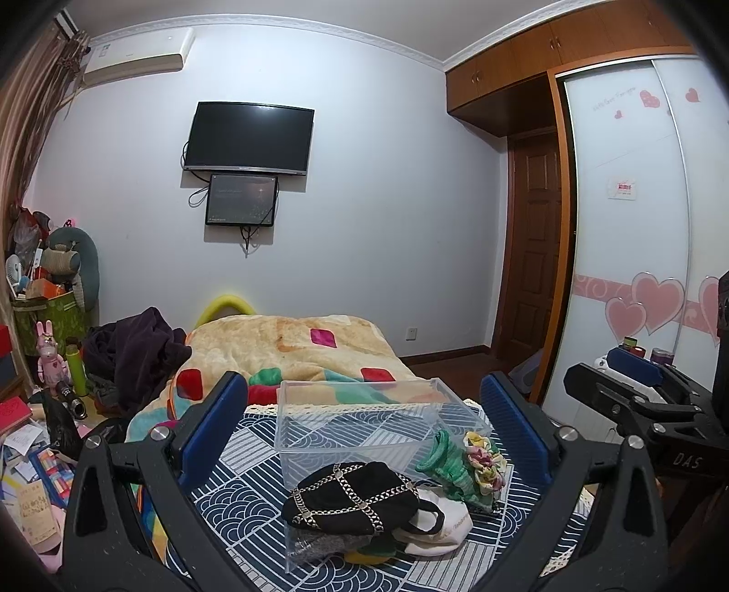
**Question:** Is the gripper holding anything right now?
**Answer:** No, the gripper's jaws are open and don't appear to be holding anything.

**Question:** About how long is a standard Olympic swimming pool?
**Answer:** 50 meters

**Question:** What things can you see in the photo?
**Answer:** I can see a clear plastic bin, a black item with chain-like straps, green and floral fabric items, a patterned cloth, a bed with a blanket, two wall-mounted screens, an air conditioner, a wardrobe, a door, a curtain and robot grippers.

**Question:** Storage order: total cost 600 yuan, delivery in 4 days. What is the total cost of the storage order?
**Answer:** The total cost is 600 yuan.

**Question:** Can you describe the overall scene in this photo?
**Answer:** This is a bedroom with pale walls, a bed with a colorful blanket, and two dark screens mounted on the wall. In front is a surface covered with a blue and white patterned cloth, with a clear plastic bin and some fabric items on it. Clutter is piled on the left, and a white sliding wardrobe with pink hearts stands on the right.

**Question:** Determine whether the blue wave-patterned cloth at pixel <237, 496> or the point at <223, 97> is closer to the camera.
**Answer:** blue wave-patterned cloth at pixel <237, 496>

